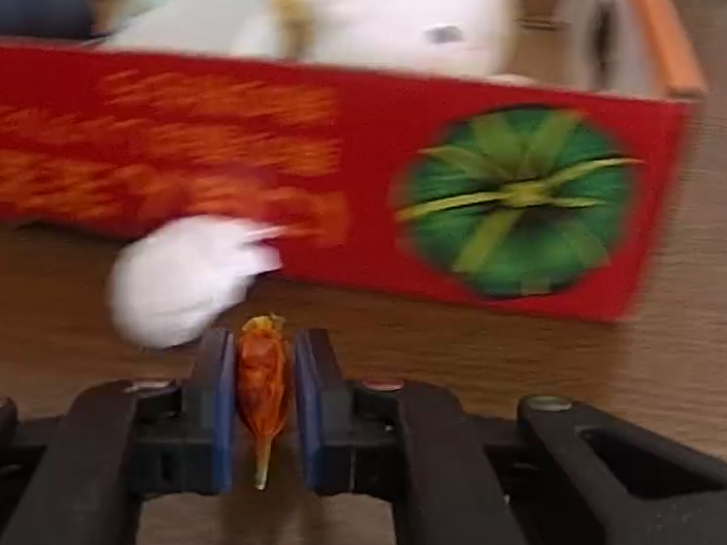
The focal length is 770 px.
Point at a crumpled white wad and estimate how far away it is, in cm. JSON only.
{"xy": [176, 283], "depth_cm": 19.7}
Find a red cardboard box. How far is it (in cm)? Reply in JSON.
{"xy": [98, 144], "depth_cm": 21.6}
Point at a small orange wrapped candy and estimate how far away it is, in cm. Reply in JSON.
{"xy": [261, 376], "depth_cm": 12.3}
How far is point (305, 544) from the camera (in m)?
0.151
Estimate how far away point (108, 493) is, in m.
0.069
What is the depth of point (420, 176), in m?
0.191
